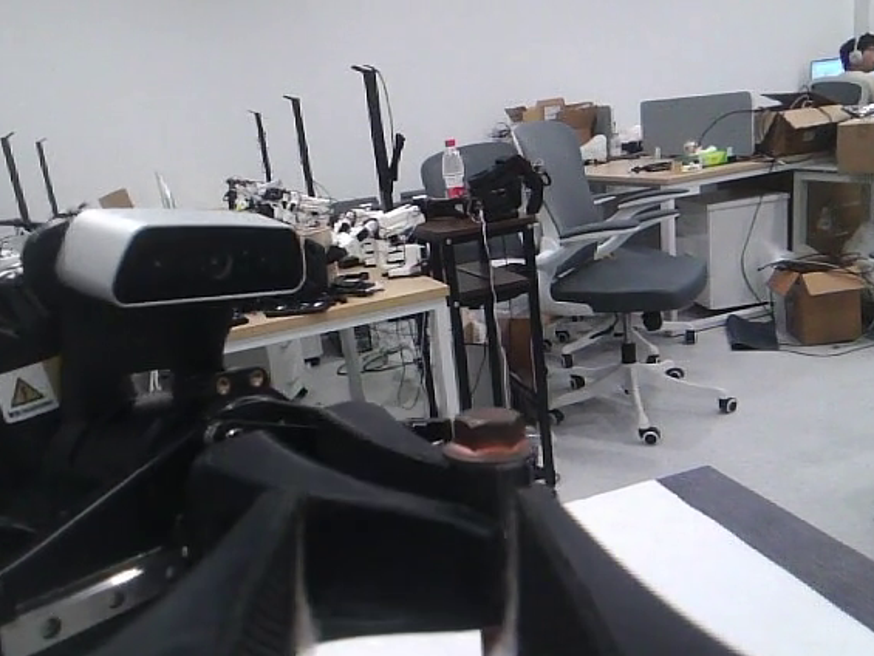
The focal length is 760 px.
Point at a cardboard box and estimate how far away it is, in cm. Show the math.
Position in the image: (792, 132)
Endpoints: (801, 109), (805, 154)
Apparent size = sqrt((805 - 801)^2 + (154 - 109)^2) = 45 px
Actual size: about 19.2 cm
Depth = focal length * actual size / apparent size = 760 * 19.2 / 45 = 324.3 cm
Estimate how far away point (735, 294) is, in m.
3.548
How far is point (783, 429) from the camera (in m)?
2.462
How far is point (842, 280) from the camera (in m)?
3.055
